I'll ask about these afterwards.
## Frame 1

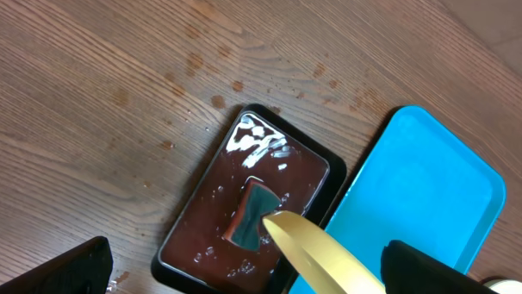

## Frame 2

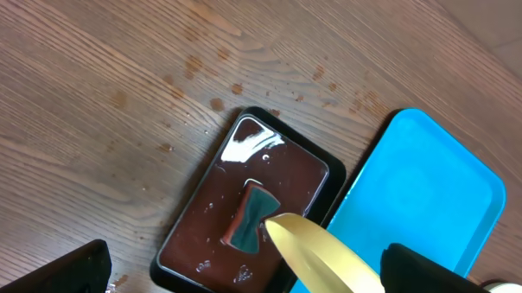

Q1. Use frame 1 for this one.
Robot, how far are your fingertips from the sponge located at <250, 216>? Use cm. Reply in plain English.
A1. The sponge located at <250, 216> sits 31.6 cm from the gripper's fingertips.

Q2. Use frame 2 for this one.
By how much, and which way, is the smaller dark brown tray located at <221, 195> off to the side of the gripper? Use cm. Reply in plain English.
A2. For the fingers to line up with the smaller dark brown tray located at <221, 195>, the hand should shift 3.8 cm left.

